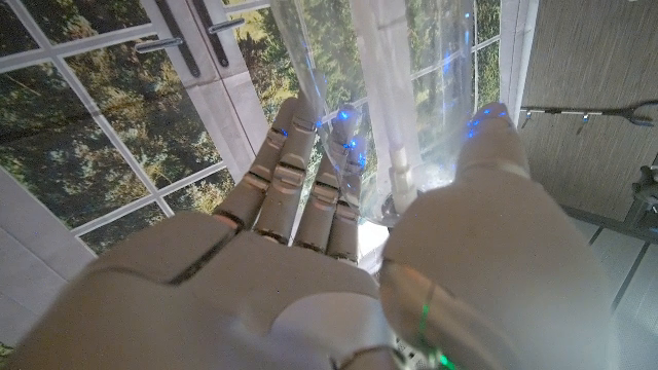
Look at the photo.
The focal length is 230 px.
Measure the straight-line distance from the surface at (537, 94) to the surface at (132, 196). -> around 83.3 in
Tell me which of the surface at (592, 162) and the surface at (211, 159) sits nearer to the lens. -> the surface at (211, 159)
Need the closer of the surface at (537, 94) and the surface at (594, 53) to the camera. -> the surface at (594, 53)
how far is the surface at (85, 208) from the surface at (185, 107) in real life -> around 8.0 in
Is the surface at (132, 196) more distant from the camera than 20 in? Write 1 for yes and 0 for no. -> 0
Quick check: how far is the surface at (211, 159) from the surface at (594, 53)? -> around 76.5 in
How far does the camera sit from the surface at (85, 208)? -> around 13.8 in
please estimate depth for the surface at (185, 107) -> around 14.6 in
